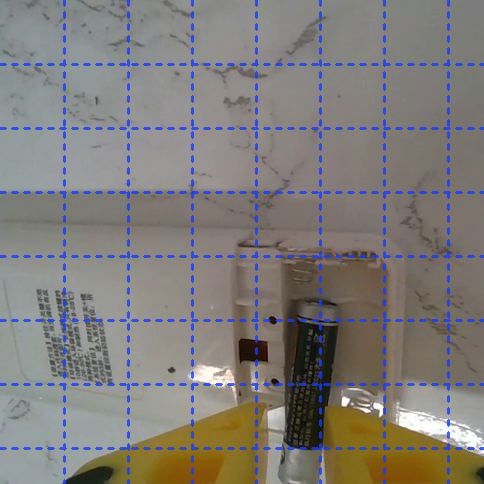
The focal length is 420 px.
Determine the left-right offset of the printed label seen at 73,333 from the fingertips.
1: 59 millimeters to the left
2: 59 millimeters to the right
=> 1
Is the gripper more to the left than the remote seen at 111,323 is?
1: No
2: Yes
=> 1
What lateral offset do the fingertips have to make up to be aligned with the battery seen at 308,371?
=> 3 millimeters to the right
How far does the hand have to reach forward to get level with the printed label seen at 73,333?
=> 23 millimeters
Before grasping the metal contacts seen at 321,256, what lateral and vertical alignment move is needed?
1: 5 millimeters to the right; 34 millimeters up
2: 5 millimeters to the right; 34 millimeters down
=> 1
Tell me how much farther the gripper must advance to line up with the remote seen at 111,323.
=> 20 millimeters
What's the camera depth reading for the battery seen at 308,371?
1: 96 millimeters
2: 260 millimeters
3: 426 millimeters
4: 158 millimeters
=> 1
